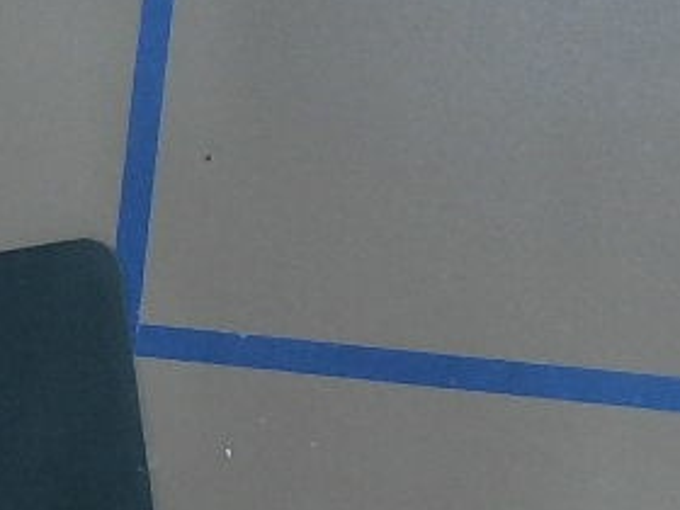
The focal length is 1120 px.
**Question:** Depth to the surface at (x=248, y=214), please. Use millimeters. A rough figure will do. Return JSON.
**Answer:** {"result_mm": 344}

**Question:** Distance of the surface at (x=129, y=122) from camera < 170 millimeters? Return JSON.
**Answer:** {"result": false}

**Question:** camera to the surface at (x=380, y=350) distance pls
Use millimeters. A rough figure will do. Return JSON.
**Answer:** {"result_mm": 335}

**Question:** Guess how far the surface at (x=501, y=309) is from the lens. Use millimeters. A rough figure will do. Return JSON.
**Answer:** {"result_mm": 333}

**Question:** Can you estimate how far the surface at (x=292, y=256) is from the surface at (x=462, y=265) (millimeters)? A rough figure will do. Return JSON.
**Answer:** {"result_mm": 51}

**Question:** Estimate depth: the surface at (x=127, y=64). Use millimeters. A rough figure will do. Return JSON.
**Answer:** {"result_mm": 355}

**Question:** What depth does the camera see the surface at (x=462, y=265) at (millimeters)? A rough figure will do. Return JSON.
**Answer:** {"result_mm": 336}

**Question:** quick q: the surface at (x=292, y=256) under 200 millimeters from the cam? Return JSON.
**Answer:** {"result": false}

